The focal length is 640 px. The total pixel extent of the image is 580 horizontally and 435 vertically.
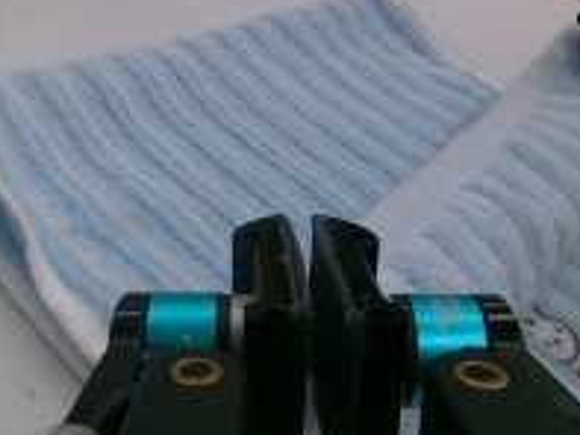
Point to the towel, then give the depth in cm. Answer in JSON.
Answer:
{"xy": [201, 139], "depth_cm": 24.8}

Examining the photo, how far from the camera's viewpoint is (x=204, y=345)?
8.1 cm

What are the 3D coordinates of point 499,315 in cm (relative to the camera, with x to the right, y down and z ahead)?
(2.6, 1.3, 8.4)

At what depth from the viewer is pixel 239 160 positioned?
0.804 ft

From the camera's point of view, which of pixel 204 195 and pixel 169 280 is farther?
pixel 204 195

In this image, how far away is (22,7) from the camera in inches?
11.14

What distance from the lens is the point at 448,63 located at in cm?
36.5

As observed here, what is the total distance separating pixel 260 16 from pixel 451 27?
0.440ft

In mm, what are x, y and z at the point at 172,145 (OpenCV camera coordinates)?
(-45, -27, 239)

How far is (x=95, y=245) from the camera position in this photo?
0.630 ft

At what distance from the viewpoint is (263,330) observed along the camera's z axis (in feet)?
0.257

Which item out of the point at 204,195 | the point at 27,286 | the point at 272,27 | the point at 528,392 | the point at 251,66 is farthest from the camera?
the point at 272,27

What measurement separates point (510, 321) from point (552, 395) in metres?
0.015

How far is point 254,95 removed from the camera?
0.928 ft

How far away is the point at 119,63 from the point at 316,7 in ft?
0.416

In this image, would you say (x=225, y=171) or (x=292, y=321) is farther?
(x=225, y=171)

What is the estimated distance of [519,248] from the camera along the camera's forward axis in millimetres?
201

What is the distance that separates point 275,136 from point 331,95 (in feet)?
0.170
